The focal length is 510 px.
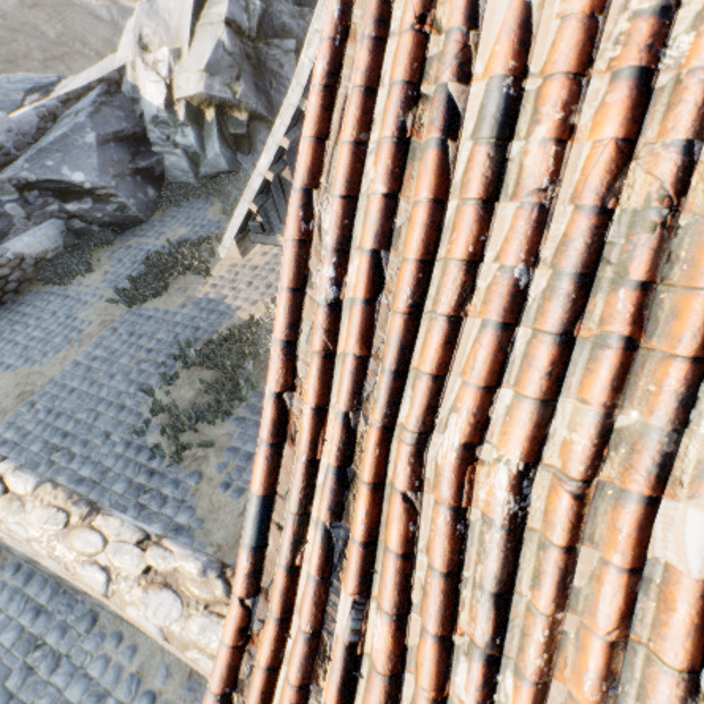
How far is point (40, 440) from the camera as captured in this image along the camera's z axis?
27.1 feet

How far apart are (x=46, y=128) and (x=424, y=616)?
15.1m

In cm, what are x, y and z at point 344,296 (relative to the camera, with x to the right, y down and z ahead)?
(-3, -23, 209)

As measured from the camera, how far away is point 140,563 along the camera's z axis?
305cm

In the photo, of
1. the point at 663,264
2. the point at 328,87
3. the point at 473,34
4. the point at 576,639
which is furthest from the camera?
the point at 328,87

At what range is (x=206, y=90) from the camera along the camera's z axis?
13.1 meters

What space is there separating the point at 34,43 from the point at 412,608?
51.0m

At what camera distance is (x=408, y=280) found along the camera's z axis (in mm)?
1905

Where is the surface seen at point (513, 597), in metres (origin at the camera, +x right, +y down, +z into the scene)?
(0.55, 0.83, 1.77)

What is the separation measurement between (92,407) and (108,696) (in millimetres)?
4526

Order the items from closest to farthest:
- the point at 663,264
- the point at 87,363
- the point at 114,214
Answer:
the point at 663,264
the point at 87,363
the point at 114,214

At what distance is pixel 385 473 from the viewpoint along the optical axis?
200cm

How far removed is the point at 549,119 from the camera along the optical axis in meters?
1.67

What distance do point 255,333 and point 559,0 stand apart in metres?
7.85

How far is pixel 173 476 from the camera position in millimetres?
7257

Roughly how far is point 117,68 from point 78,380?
10340mm

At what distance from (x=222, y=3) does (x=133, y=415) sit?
36.9ft

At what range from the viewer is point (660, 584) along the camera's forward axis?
1577mm

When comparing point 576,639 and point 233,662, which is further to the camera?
point 233,662

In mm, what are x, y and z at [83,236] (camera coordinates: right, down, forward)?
(-6963, -3014, 12880)

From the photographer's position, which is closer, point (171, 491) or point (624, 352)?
point (624, 352)

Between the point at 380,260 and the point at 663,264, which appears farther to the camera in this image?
the point at 380,260

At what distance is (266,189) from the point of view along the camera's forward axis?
486 centimetres
